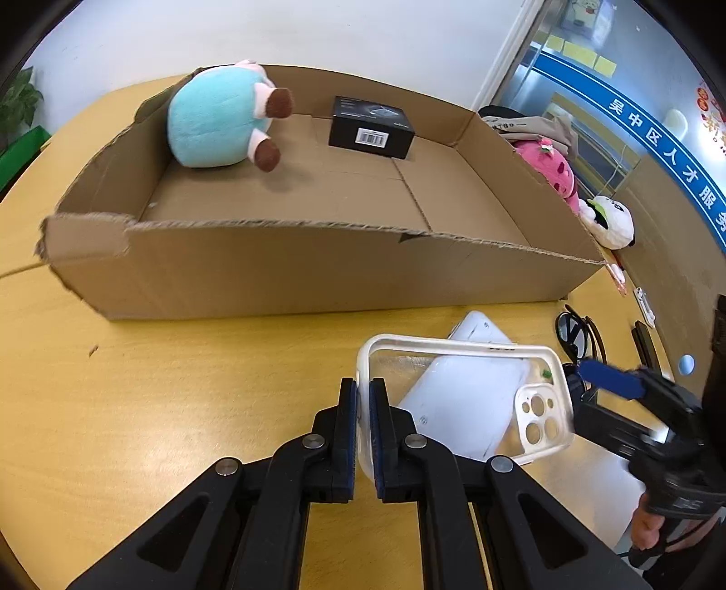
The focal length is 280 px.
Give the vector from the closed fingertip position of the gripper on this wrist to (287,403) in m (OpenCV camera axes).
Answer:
(-0.038, 0.014, 0.011)

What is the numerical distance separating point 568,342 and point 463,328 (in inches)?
6.28

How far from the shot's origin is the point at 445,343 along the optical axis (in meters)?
0.151

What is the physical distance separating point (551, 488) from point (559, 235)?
0.900 feet

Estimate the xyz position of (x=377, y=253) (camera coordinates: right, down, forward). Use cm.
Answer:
(0.8, -2.6, 12.0)

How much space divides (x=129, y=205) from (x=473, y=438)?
0.273m

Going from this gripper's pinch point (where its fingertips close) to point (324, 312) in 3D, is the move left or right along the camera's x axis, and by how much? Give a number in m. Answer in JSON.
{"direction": "left", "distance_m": 0.022}

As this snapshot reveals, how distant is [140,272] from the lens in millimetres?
93

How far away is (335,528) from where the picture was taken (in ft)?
0.365

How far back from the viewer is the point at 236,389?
5.40 inches

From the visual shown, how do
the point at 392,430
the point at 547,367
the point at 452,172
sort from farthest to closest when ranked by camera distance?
1. the point at 452,172
2. the point at 547,367
3. the point at 392,430

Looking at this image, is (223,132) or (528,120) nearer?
(223,132)

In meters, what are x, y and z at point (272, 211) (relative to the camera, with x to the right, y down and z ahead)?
(-0.069, -0.081, 0.206)

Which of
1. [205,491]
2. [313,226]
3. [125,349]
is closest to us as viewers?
[205,491]

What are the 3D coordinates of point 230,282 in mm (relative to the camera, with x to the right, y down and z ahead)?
(-59, -14, 119)

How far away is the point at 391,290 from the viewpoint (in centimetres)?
16.0

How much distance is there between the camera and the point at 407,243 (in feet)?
0.384

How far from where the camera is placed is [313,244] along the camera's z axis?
0.106 metres

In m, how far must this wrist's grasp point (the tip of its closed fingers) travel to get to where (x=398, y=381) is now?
0.028

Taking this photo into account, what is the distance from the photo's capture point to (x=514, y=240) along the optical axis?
0.983ft

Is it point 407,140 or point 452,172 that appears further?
point 452,172

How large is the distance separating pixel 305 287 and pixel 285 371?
4.9 centimetres

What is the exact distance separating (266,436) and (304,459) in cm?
8.1

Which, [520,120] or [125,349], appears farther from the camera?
[520,120]

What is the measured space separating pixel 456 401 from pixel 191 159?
26.5 centimetres

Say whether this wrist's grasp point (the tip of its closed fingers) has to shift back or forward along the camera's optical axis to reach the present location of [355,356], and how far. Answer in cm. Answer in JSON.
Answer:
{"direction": "forward", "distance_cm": 3.6}

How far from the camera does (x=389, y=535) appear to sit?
0.375 feet
